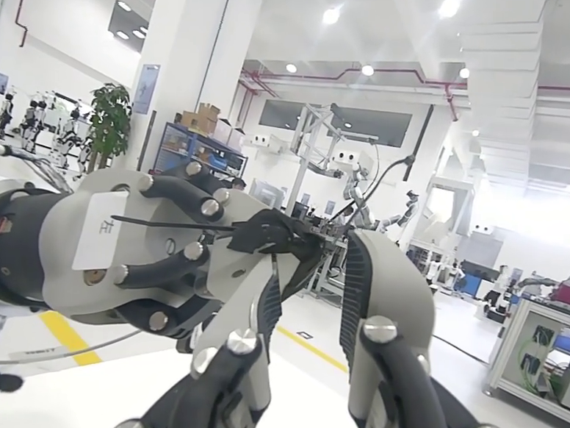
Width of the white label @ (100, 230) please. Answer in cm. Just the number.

1.6

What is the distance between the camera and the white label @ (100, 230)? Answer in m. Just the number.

0.149

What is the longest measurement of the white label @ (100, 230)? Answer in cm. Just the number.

3.7

